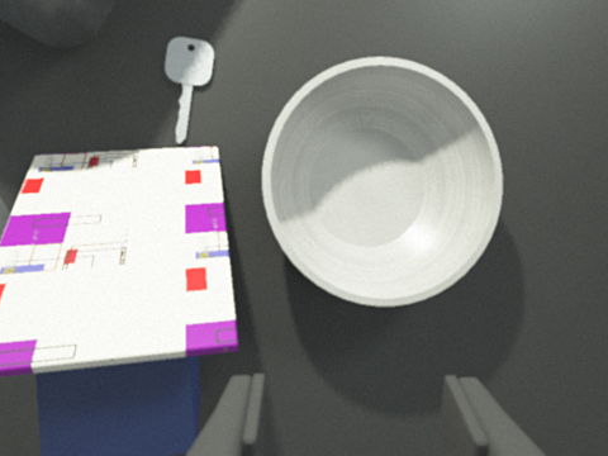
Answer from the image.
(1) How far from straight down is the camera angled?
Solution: 9 degrees
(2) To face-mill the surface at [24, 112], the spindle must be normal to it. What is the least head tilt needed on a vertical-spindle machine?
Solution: 0 degrees
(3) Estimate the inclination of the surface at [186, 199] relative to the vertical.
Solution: 39 degrees
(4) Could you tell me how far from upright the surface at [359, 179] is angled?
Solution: 90 degrees
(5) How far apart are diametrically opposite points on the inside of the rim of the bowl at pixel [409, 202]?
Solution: 12 cm
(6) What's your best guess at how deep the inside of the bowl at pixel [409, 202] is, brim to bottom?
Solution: 3 cm
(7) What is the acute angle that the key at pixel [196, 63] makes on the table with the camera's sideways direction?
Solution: 83 degrees
